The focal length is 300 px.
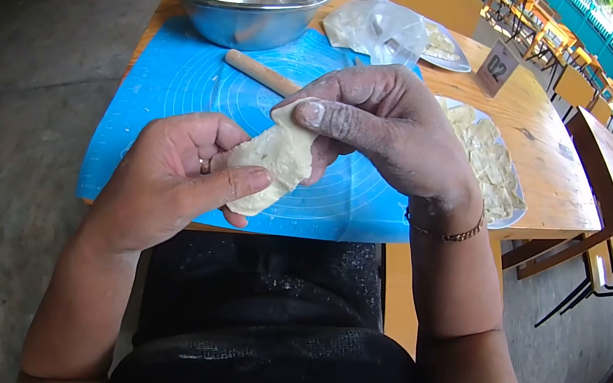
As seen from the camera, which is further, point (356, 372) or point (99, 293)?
point (356, 372)

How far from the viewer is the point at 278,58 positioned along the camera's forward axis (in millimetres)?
454

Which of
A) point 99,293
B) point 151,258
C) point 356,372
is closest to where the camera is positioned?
point 99,293

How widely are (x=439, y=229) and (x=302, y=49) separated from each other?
1.292ft

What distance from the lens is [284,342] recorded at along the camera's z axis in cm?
24.1

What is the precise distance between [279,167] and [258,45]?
13.43 inches

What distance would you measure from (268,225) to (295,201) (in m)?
0.041

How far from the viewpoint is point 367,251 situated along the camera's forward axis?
544 millimetres

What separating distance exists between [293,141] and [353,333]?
0.189 m

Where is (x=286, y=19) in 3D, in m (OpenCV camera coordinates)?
(-0.019, -0.271, 0.420)

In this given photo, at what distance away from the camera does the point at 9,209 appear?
875 millimetres

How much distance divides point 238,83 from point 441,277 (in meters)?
0.360

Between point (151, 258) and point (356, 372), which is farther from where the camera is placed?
point (151, 258)

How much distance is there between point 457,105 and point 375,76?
15.99 inches

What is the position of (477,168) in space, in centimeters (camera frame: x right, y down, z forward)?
(28.7, -4.1, 44.1)

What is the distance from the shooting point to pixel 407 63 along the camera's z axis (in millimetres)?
489

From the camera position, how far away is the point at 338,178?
1.215 ft

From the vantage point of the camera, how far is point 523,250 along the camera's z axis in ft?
3.404

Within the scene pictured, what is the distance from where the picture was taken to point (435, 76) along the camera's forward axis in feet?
1.810

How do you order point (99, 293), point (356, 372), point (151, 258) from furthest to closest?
point (151, 258), point (356, 372), point (99, 293)

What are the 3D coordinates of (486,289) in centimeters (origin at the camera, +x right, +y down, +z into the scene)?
(17.0, 8.4, 23.1)

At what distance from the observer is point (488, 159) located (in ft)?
1.514
